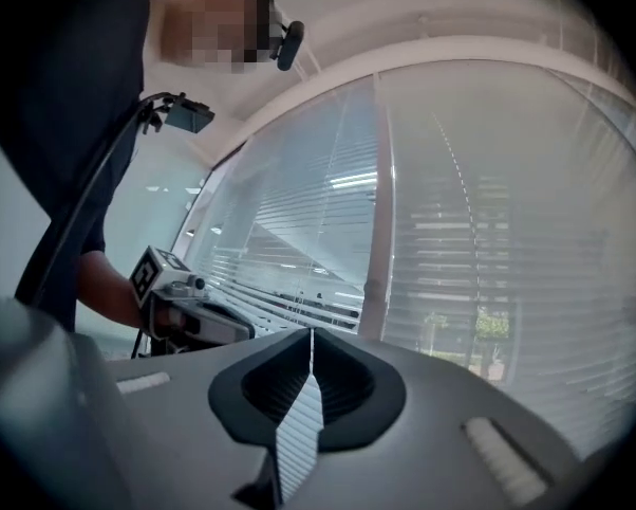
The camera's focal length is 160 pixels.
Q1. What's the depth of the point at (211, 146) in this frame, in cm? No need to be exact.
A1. Close to 147 centimeters.

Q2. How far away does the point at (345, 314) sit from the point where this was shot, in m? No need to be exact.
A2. Close to 0.28 meters.

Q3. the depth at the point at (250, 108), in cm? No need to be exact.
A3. 161 centimeters or so.

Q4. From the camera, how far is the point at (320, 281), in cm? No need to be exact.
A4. I'd estimate 34 centimeters.

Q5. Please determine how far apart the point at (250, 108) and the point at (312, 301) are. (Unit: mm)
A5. 2610 millimeters

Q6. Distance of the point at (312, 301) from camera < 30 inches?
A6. Yes

